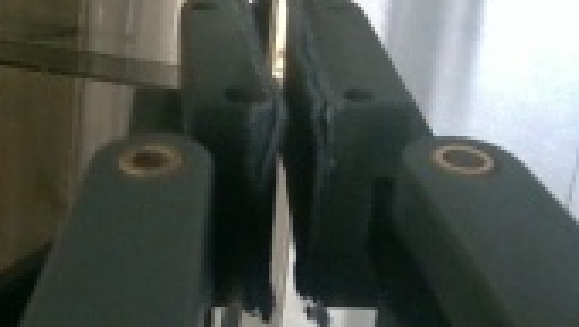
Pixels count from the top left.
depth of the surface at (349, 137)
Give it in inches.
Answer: 3.4 inches
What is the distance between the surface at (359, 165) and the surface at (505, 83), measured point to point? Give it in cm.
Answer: 6.7 centimetres
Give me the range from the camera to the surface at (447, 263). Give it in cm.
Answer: 7.2 centimetres
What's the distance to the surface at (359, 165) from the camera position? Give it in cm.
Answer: 8.9 centimetres
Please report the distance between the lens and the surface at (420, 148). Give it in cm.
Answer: 8.4 centimetres
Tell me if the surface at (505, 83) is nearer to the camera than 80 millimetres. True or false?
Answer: false
